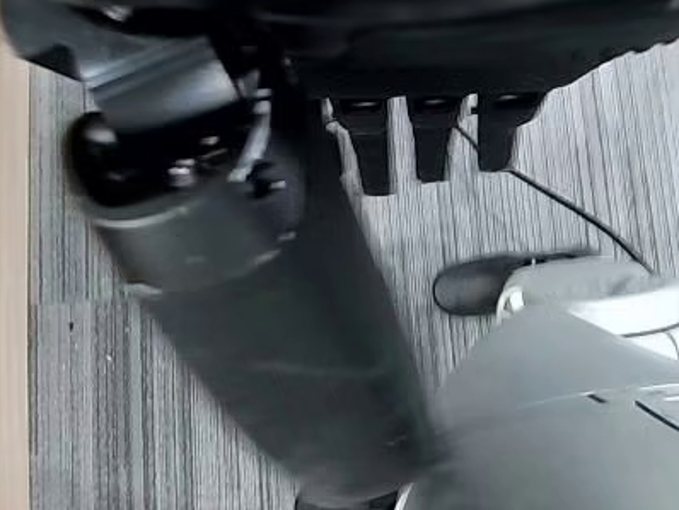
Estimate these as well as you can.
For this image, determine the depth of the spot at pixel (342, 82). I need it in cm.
6.7cm
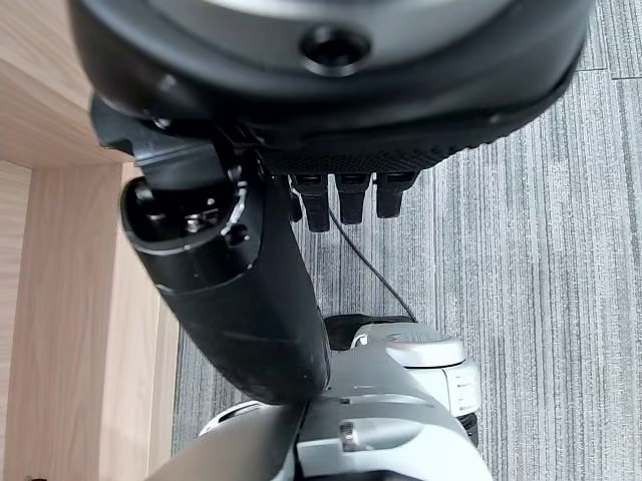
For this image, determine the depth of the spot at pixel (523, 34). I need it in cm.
4.2cm
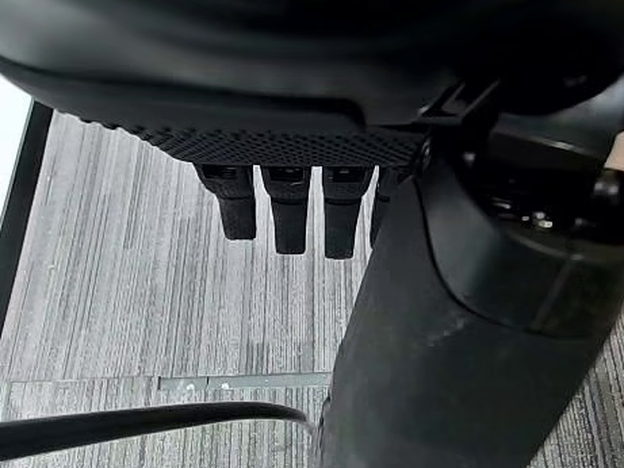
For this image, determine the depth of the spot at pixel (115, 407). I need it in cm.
58.4cm
